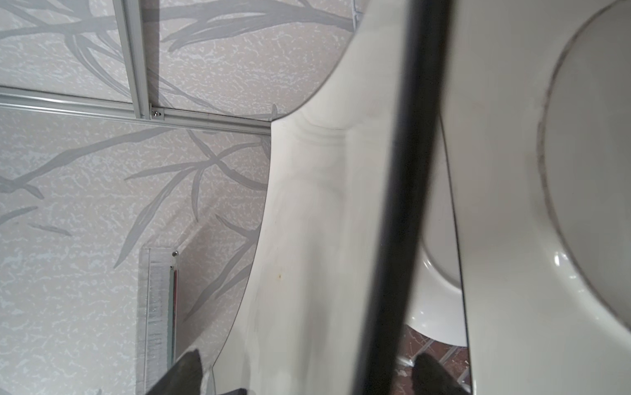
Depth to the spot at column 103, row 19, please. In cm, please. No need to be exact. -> 41 centimetres
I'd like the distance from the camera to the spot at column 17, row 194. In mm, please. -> 541 millimetres
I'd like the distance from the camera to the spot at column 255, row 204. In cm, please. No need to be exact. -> 78 centimetres
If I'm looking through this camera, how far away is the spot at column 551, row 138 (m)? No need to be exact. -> 0.12 metres
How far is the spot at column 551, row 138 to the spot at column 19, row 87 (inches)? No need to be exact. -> 33 inches
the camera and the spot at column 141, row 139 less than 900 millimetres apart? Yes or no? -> yes
